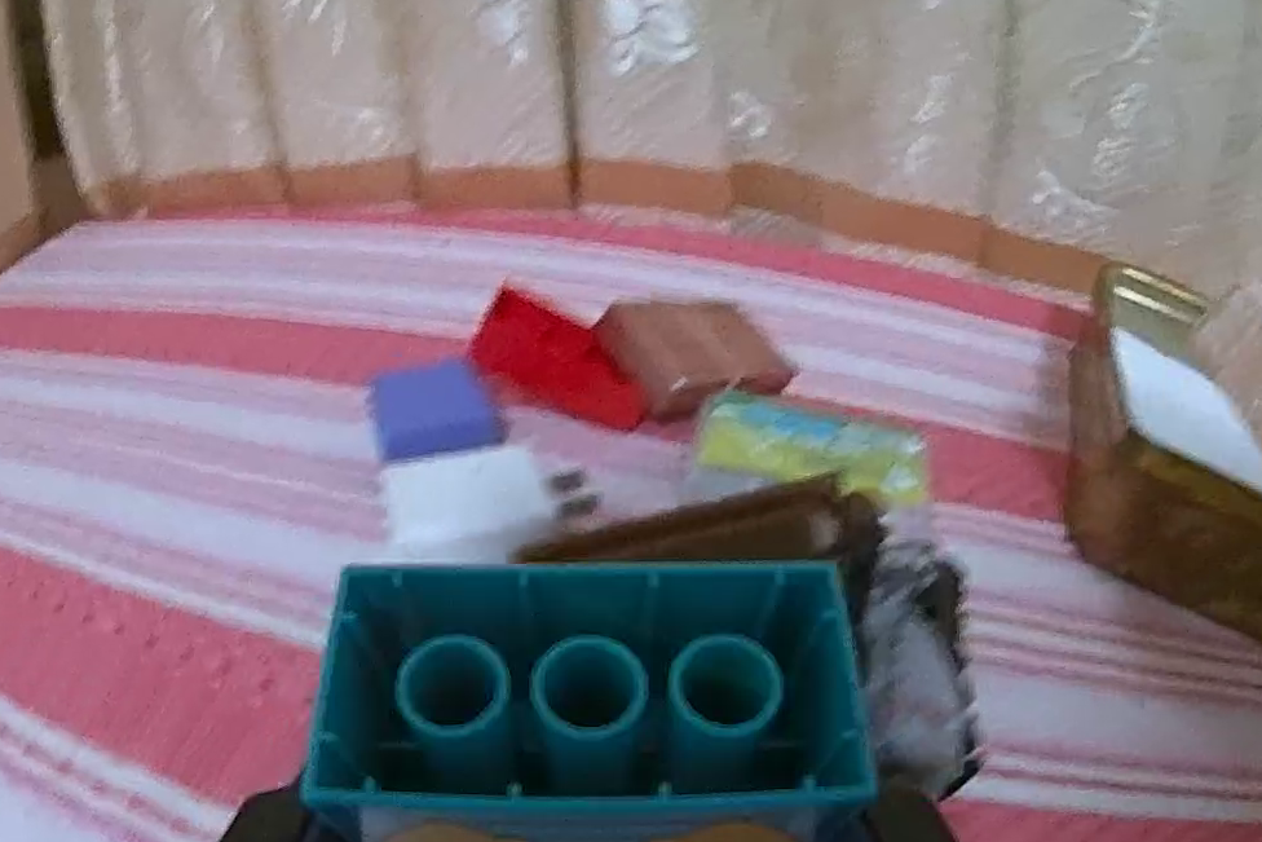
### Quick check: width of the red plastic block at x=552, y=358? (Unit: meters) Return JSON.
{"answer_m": 0.033}

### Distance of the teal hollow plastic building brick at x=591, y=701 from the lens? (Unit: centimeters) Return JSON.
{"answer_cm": 10.0}

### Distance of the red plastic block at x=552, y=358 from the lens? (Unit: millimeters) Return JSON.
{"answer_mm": 264}

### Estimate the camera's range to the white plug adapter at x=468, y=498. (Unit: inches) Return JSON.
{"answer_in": 8.7}

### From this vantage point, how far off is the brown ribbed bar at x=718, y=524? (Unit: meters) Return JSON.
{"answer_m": 0.205}

